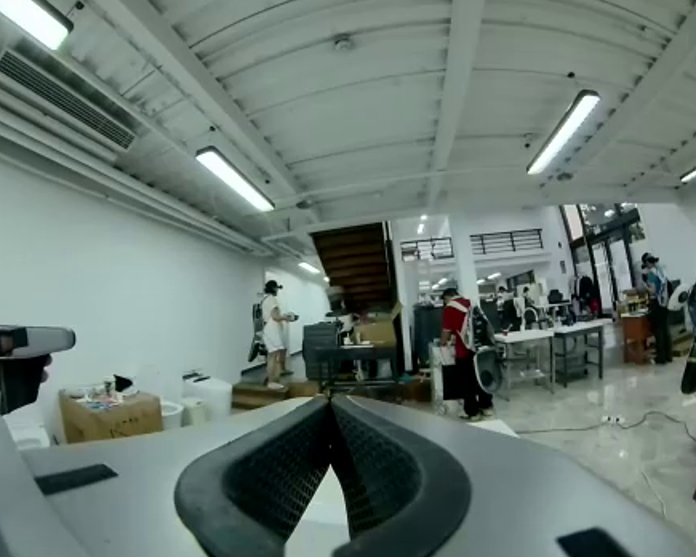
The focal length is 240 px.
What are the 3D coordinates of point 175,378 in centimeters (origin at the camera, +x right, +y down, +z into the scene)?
(-203.9, 119.4, 236.8)

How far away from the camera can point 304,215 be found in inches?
141.87

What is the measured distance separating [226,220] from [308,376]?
2.678m

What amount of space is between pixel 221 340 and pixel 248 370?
888mm

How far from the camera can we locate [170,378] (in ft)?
7.551

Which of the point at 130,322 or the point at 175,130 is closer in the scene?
the point at 175,130

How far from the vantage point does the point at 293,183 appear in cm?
254.5

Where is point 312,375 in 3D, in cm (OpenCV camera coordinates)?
(-50.2, 140.1, 333.4)

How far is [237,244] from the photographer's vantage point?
12.072 feet

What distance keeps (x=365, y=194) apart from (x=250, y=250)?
2270 mm

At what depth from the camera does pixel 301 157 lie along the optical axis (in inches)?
89.42

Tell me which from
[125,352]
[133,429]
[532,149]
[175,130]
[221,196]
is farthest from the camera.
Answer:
[221,196]

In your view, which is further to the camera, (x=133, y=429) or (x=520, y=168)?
(x=520, y=168)

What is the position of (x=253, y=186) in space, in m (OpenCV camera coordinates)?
(-0.901, -0.887, 2.143)

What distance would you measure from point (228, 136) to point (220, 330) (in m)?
2.669

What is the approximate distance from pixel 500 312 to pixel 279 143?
362.0 cm

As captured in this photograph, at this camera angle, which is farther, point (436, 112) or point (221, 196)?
point (221, 196)

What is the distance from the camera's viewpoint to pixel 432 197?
2969mm

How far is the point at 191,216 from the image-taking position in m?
2.443

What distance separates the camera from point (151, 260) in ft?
7.464

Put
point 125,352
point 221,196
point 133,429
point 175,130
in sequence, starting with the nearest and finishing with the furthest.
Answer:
1. point 133,429
2. point 175,130
3. point 125,352
4. point 221,196

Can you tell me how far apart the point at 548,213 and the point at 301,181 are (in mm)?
5477

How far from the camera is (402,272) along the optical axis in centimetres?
340.7
